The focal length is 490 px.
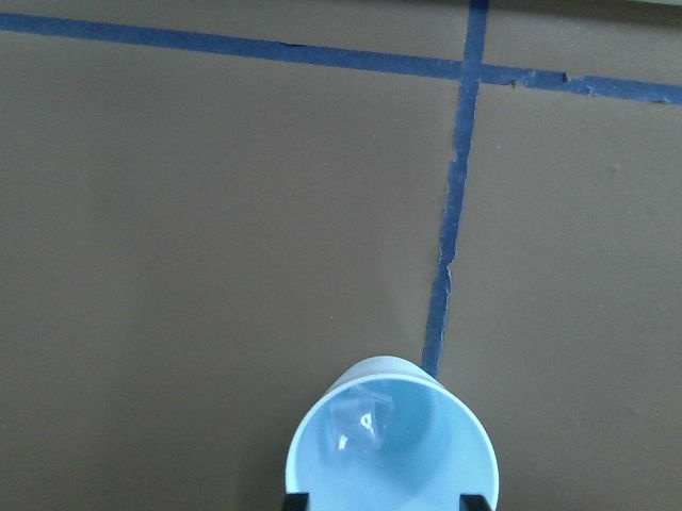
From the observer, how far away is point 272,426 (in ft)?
0.863

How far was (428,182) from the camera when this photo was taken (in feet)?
0.844

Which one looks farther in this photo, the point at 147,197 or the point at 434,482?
the point at 147,197

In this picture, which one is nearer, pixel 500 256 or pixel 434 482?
pixel 434 482

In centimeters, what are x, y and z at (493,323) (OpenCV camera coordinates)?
(7.9, 3.6, 25.6)

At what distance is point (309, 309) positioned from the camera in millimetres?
262

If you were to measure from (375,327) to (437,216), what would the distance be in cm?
6.7

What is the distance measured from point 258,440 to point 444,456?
9.9 cm

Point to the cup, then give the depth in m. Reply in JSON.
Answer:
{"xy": [394, 459], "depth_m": 0.249}

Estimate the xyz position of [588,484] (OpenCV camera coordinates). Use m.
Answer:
(0.127, 0.120, 0.254)

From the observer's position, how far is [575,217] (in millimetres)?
253

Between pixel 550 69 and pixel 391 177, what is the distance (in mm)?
98

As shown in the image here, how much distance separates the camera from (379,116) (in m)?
0.258

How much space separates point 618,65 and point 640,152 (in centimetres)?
4.6

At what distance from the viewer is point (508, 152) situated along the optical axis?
25.5cm

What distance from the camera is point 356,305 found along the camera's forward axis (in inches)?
10.24

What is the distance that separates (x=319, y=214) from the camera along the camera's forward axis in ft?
0.855
